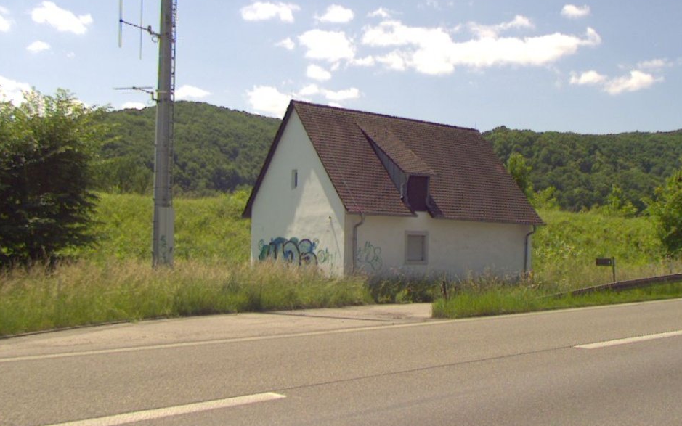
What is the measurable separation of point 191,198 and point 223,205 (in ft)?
6.47

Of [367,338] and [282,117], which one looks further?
[282,117]

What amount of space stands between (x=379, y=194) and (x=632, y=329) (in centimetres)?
1331

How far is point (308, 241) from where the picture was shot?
88.4 ft

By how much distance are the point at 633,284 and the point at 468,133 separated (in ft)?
38.2

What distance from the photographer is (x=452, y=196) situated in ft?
93.3

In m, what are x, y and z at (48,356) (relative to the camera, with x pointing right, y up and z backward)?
(-4.18, -1.97, -10.12)

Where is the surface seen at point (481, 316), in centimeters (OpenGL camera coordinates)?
(329, -234, -1692)

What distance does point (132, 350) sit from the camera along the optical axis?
10.8 metres

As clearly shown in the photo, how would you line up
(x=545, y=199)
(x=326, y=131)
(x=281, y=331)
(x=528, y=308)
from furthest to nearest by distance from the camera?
1. (x=545, y=199)
2. (x=326, y=131)
3. (x=528, y=308)
4. (x=281, y=331)

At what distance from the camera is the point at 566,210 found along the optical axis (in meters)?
45.0

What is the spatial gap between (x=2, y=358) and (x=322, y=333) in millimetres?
5520

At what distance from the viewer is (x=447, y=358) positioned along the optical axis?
9781mm

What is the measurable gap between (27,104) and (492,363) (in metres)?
18.0

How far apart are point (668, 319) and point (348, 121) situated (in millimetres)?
15536

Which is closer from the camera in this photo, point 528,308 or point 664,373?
point 664,373

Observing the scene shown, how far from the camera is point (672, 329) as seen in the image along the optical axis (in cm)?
1366

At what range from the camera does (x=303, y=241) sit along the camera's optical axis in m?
27.2

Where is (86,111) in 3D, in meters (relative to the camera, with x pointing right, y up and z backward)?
(-8.09, 3.10, -22.79)

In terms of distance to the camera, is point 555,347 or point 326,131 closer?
point 555,347

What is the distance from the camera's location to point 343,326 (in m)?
14.6

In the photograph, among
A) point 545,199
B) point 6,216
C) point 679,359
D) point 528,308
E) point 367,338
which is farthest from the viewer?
point 545,199

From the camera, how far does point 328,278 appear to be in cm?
2361
